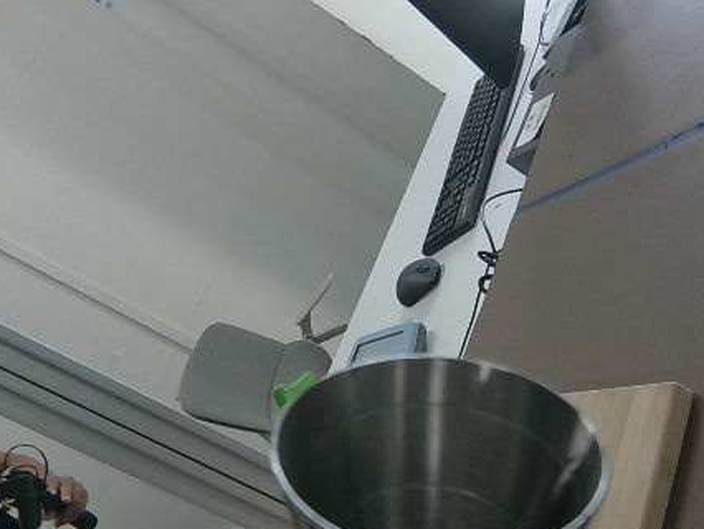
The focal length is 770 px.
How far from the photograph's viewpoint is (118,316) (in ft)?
8.397

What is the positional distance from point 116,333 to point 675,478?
90.13 inches

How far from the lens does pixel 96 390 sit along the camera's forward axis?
0.619 m

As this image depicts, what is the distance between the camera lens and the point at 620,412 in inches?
20.65

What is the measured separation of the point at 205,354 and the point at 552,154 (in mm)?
1485

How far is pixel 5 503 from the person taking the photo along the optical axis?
1.164 m

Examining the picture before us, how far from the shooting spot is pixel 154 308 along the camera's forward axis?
2.615 m

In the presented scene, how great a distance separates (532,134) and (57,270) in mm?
1904

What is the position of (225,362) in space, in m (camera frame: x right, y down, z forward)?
(-0.355, 0.276, 2.163)

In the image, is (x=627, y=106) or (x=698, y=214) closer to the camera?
(x=698, y=214)

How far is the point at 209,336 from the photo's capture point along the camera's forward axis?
223.1 centimetres

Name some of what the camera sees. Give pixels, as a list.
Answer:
- jigger cup (438, 463)

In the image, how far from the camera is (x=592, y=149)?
2.605ft

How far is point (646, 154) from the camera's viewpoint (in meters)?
0.700

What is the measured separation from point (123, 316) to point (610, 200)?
83.31 inches

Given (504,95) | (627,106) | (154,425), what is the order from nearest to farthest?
(154,425) → (627,106) → (504,95)

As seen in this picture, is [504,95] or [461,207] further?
[504,95]

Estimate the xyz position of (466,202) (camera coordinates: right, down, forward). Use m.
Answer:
(0.189, -0.102, 1.259)
